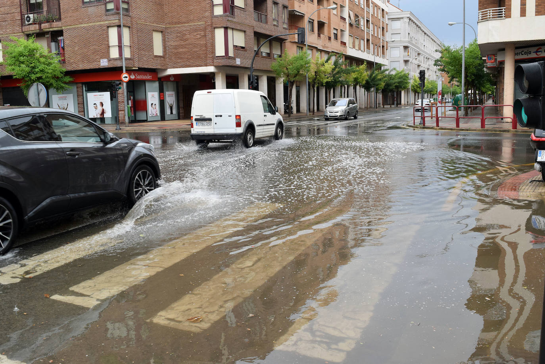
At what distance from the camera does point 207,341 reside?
11.1 feet

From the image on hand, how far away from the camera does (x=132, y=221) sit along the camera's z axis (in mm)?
6855

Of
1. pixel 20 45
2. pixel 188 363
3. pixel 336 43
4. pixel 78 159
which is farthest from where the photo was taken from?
pixel 336 43

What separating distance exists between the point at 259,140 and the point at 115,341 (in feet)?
55.2

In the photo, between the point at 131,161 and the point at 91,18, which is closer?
the point at 131,161

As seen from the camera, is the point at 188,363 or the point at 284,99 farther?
the point at 284,99

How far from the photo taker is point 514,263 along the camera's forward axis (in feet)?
15.9

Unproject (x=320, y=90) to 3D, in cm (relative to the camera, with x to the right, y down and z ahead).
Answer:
(583, -1116, 6203)

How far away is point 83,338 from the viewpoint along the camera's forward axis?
135 inches

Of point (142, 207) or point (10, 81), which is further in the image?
point (10, 81)

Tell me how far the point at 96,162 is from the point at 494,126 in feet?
73.9

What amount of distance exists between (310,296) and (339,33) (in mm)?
64073

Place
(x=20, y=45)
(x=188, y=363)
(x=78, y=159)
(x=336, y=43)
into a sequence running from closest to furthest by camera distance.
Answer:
(x=188, y=363) < (x=78, y=159) < (x=20, y=45) < (x=336, y=43)

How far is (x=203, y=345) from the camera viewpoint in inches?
131

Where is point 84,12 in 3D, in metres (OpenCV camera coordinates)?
(-13.98, -12.54, 37.75)

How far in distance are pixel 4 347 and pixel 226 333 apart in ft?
4.76

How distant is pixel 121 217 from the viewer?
23.4ft

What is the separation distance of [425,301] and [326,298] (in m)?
0.77

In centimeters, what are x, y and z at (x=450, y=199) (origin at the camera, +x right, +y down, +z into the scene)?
(277, 28, 793)

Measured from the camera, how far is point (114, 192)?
6.91 metres

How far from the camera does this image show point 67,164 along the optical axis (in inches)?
239

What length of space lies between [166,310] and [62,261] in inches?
73.4

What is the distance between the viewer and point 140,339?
11.2ft
